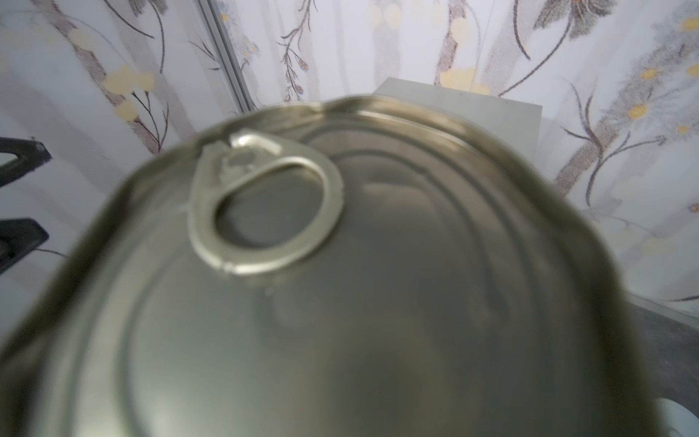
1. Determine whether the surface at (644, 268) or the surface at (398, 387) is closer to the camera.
surface at (398, 387)
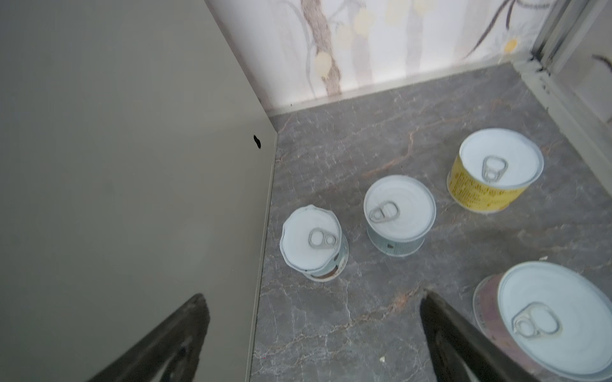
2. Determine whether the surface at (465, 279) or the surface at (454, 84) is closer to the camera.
surface at (465, 279)
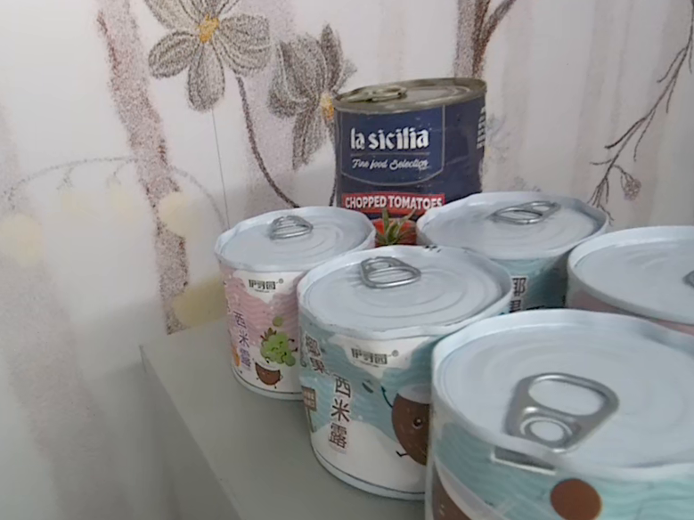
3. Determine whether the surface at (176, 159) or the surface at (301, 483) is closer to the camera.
surface at (301, 483)
